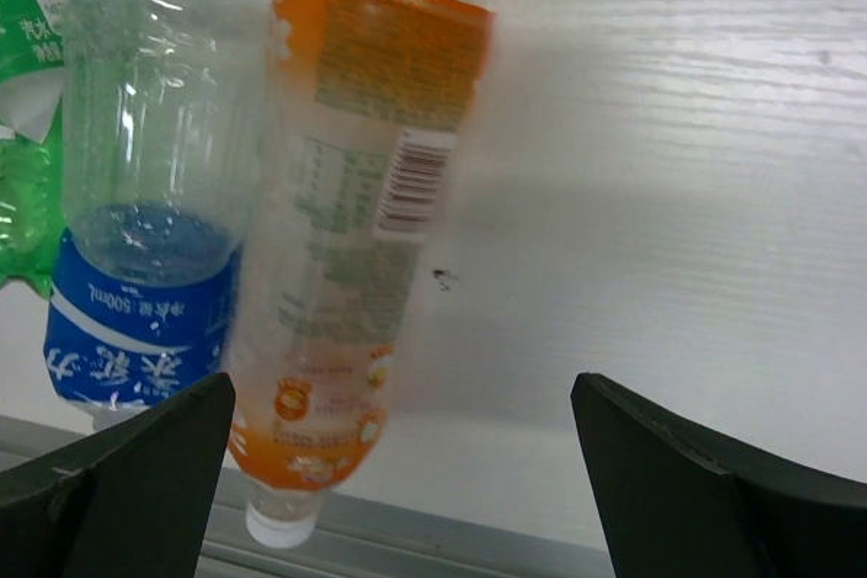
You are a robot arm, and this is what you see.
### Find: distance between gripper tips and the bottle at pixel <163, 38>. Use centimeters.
12.9 centimeters.

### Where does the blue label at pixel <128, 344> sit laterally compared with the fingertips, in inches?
3.9 inches left.

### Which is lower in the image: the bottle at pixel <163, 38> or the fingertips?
The fingertips.

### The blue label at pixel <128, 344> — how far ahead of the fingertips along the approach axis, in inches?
1.7 inches.

